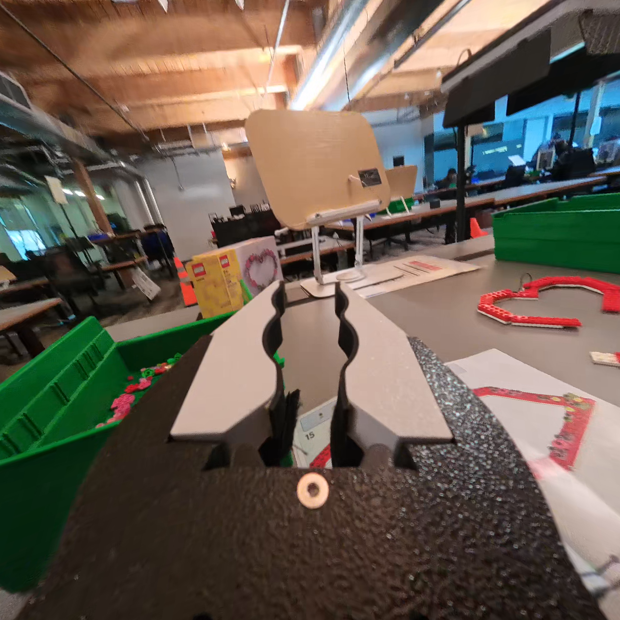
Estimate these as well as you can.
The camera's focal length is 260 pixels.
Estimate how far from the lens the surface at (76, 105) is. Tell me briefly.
Approximately 4.21 metres.
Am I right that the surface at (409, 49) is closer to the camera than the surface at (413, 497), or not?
No.
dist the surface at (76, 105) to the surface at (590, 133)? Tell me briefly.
Around 8.88 metres, point to point.
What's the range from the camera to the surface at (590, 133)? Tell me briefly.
Approximately 4.72 metres.
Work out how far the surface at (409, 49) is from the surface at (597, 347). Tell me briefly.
roughly 6.00 metres
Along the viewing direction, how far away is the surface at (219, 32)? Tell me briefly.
The camera is 3.46 metres from the surface at (219, 32).
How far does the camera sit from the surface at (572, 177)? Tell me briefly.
Roughly 3.84 metres.
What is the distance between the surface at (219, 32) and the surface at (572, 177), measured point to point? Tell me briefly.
5.37 metres or so.
